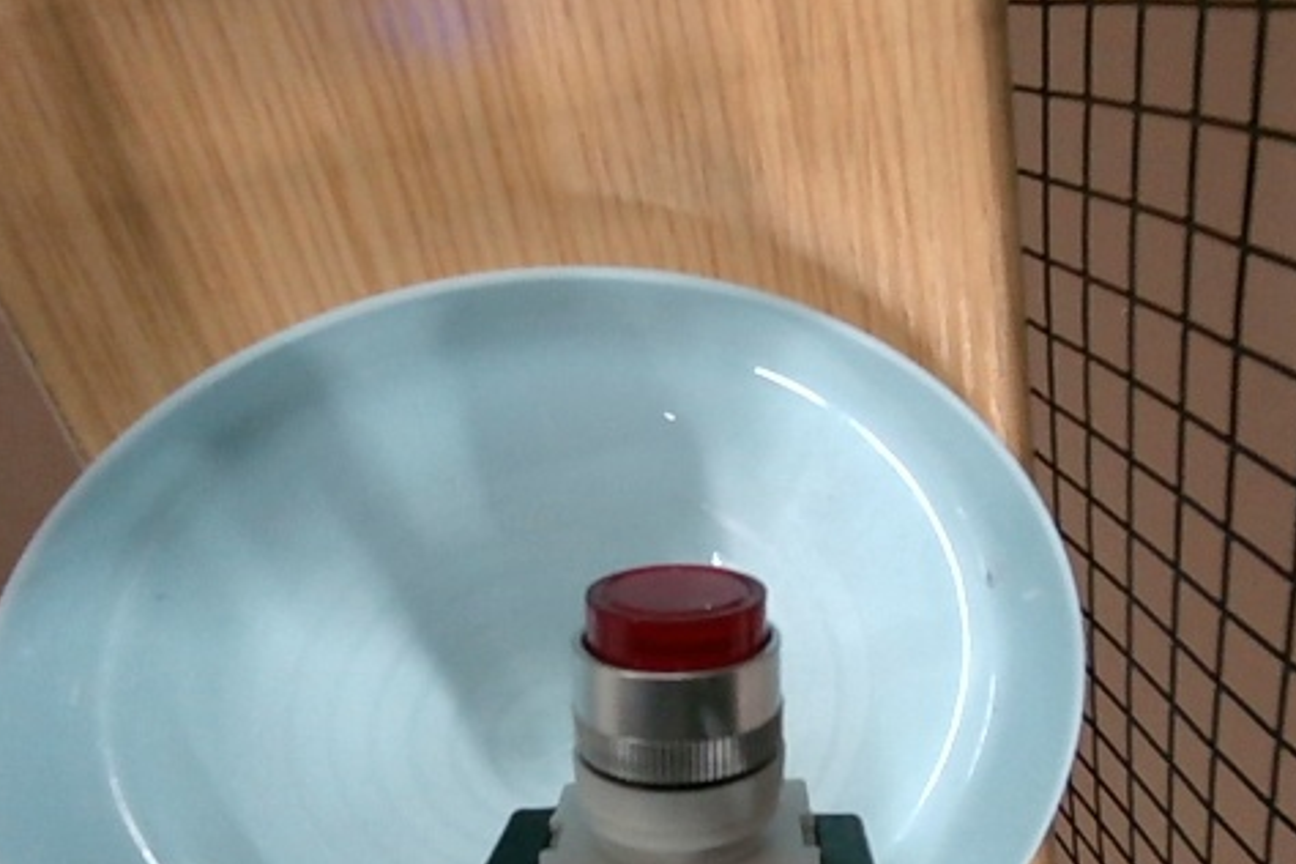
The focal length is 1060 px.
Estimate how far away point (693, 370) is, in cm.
16.8
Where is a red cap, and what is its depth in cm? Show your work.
Location: (654, 619)
Opposite edges: (586, 617), (766, 617)
Size in the image = 766 - 586 = 180 px
Actual size ≈ 2.2 cm
Distance = focal length × actual size / size in the image = 1060 × 2.2 / 180 = 13.0 cm
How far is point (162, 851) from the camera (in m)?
0.18
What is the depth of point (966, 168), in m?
0.17
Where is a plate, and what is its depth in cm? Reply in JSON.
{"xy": [272, 687], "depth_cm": 17.9}
